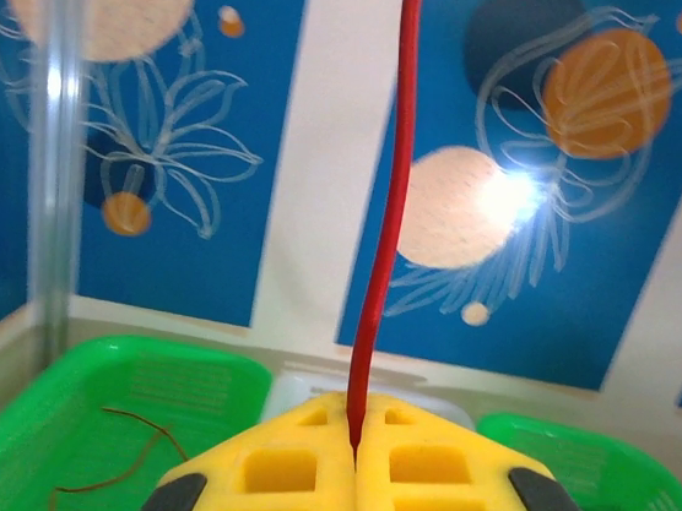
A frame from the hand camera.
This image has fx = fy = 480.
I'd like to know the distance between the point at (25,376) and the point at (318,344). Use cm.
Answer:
Approx. 40.6 cm.
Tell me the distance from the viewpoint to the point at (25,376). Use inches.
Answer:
Approx. 26.5 in.
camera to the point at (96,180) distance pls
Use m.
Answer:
Approx. 0.633 m.
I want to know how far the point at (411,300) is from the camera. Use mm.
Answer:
Approx. 687 mm.
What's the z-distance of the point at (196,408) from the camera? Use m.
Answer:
Approx. 0.680 m.
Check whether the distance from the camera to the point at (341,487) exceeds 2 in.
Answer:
Yes.
